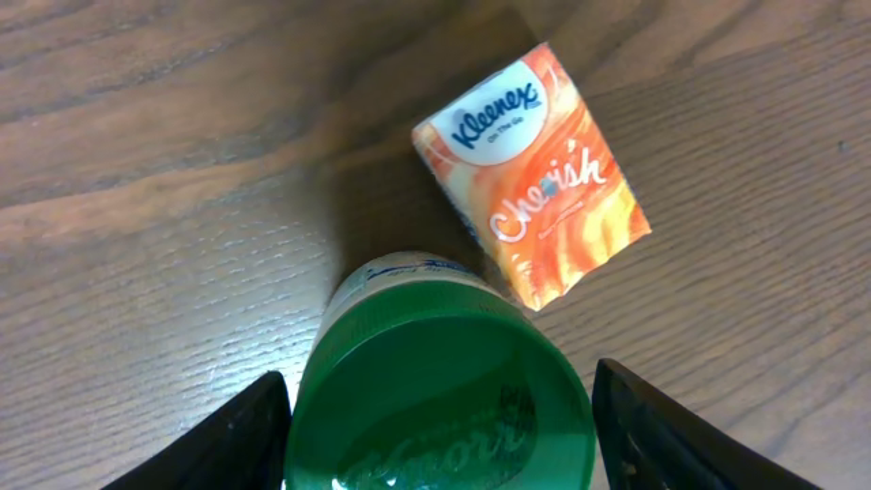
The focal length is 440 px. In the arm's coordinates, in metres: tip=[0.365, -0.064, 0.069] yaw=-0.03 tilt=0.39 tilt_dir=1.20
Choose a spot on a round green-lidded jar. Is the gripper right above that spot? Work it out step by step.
Round green-lidded jar: pixel (408, 340)
Where the gripper would land: (430, 405)
Error right in the image ≈ -0.006 m
Error up in the image ≈ 0.017 m
Image right, in the arm's axes = (cos(yaw), sin(yaw)) = (cos(-0.03), sin(-0.03)) = (1.000, -0.030)
Image up, in the arm's axes = (-sin(yaw), cos(yaw)) = (0.030, 1.000)
Move = error right × image right + error up × image up = -0.006 × (1.000, -0.030) + 0.017 × (0.030, 1.000) = (-0.005, 0.017) m
Goal = tip + move = (0.365, -0.064) + (-0.005, 0.017) = (0.360, -0.047) m
Length of the move = √((-0.005)² + 0.017²) = 0.018 m
Lined up (within 0.02 m)? 0.018 < 0.02, so yes
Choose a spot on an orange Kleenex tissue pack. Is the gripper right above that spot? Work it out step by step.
Orange Kleenex tissue pack: pixel (534, 174)
Where the gripper would land: (430, 405)
Error right in the image ≈ 0.039 m
Error up in the image ≈ 0.054 m
Image right, in the arm's axes = (cos(yaw), sin(yaw)) = (cos(-0.03), sin(-0.03)) = (1.000, -0.030)
Image up, in the arm's axes = (-sin(yaw), cos(yaw)) = (0.030, 1.000)
Move = error right × image right + error up × image up = 0.039 × (1.000, -0.030) + 0.054 × (0.030, 1.000) = (0.041, 0.053) m
Goal = tip + move = (0.365, -0.064) + (0.041, 0.053) = (0.406, -0.011) m
Length of the move = √(0.041² + 0.053²) = 0.067 m
Lined up (within 0.02 m)? 0.067 ≥ 0.02, so no
